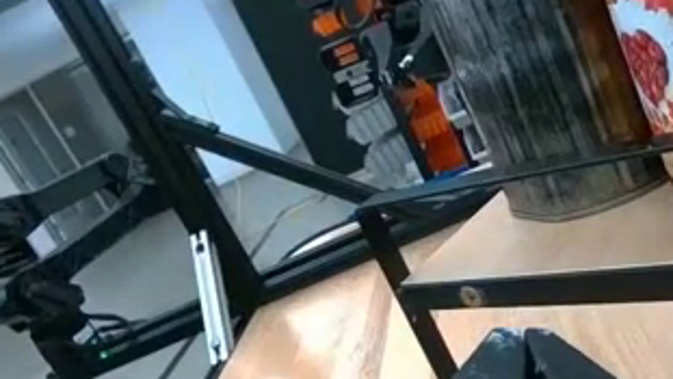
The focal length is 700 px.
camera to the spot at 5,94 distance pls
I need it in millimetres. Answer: 4733 millimetres
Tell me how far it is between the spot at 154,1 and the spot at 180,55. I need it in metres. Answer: 0.385 metres
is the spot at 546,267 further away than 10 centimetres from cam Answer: Yes
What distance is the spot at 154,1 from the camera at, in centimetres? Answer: 462.2 centimetres
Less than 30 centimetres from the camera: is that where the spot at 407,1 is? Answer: No
